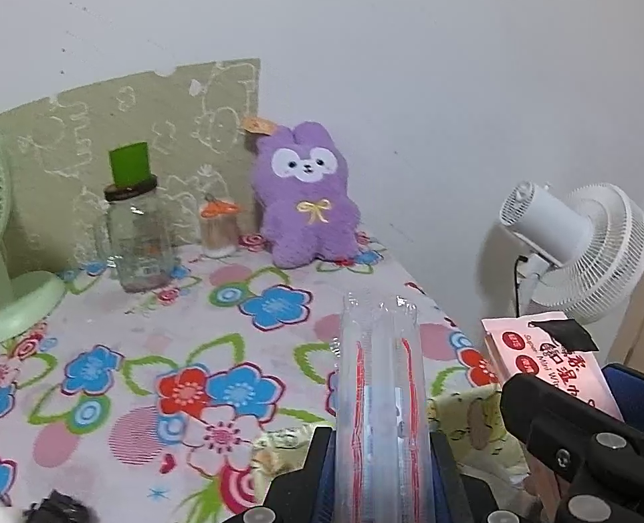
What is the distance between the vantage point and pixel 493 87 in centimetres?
67.8

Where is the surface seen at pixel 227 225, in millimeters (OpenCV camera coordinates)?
(-137, -54, 583)

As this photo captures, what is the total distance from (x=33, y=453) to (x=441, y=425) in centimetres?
34.5

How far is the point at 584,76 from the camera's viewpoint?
702 mm

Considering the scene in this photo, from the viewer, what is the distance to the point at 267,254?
599 mm

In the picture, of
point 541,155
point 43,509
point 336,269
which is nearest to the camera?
point 43,509

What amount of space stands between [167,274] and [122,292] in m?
0.071

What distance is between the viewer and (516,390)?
0.102m

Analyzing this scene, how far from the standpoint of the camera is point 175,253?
0.622 m

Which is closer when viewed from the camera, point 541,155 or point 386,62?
point 386,62

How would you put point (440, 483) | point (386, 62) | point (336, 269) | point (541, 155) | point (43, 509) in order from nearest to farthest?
point (440, 483) → point (43, 509) → point (336, 269) → point (386, 62) → point (541, 155)

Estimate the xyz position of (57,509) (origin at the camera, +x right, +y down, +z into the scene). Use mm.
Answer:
(-192, 156, 202)

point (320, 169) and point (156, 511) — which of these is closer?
point (156, 511)

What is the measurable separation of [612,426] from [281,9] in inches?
25.60

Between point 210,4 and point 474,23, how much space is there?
440 mm

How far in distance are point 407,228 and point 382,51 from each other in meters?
0.333

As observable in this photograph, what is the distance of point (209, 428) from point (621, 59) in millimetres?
1076

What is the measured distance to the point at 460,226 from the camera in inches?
31.09

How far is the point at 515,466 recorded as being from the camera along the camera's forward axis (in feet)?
0.739

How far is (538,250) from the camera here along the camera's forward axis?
660 millimetres

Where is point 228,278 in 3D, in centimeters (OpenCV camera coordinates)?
(-12.4, 2.0, 53.6)

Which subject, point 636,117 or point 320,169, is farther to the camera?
point 636,117

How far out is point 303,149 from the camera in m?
0.583
